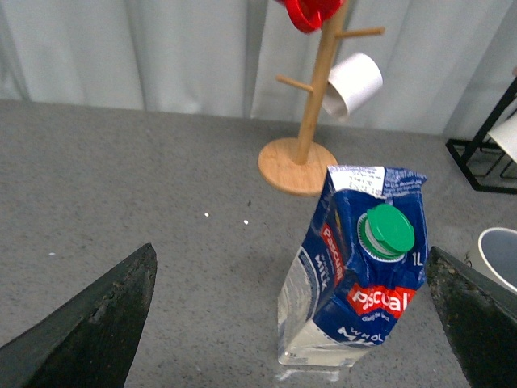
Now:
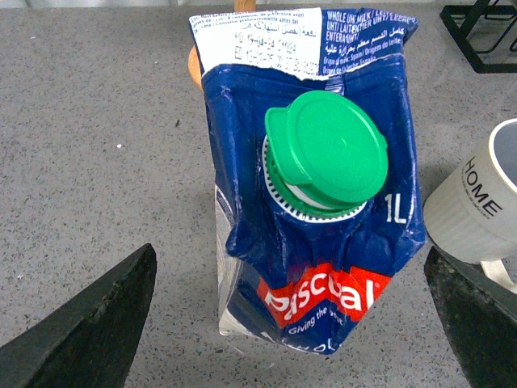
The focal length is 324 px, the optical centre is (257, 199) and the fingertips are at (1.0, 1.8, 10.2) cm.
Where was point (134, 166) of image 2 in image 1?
[217, 231]
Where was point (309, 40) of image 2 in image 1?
[378, 180]
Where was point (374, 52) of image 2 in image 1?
[408, 189]
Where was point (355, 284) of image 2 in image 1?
[397, 295]
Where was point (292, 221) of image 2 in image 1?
[371, 259]
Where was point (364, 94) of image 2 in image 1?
[403, 207]
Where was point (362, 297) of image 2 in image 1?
[401, 302]
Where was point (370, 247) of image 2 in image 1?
[405, 276]
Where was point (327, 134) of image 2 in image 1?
[390, 222]
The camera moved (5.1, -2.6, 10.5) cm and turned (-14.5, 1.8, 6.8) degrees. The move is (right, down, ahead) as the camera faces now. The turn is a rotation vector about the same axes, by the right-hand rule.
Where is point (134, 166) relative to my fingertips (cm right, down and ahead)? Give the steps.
Same point in image 1: (217, 231)
Lens distortion: small
Without the rotation = (217, 231) rotated by (14.5, -1.8, -6.8) degrees = (206, 154)
Shift in x = 206 - 134 = 72 px
Pixels from centre = 206 - 257 = -51 px
Depth = (focal length × move right - pixels from centre × move ahead) / shift = (324 × 5.1 - (-51) × 10.5) / 72 = (1652.4 - (-535.5)) / 72 = 2187.9 / 72 = 30.4 cm
Right of the camera = (x - centre x) × depth / focal length = (134 - 257) × 30.4 / 324 = -11.5 cm
Down from the camera = (y - centre y) × depth / focal length = (166 - 199) × 30.4 / 324 = -3.1 cm
From the fingertips = (right, down, depth) - fingertips = (-11.5, -3.1, 30.4) - (1.0, 1.8, 10.2) = (-12.5, -4.9, 20.2) cm
Would the fingertips close on that exact spot? no
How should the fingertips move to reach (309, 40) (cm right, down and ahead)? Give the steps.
Same point in image 1: (378, 180)
Lens distortion: small
Without the rotation = (378, 180) rotated by (14.5, -1.8, -6.8) degrees = (364, 81)
Shift in x = 364 - 309 = 55 px
Pixels from centre = 364 - 257 = 107 px
Depth = (focal length × move right - pixels from centre × move ahead) / shift = (324 × 5.1 - 107 × 10.5) / 55 = (1652.4 - 1123.5) / 55 = 528.9 / 55 = 9.6 cm
Right of the camera = (x - centre x) × depth / focal length = (309 - 257) × 9.6 / 324 = 1.5 cm
Down from the camera = (y - centre y) × depth / focal length = (40 - 199) × 9.6 / 324 = -4.7 cm
From the fingertips = (right, down, depth) - fingertips = (1.5, -4.7, 9.6) - (1.0, 1.8, 10.2) = (0.5, -6.5, -0.6) cm
Would the fingertips close on that exact spot? no
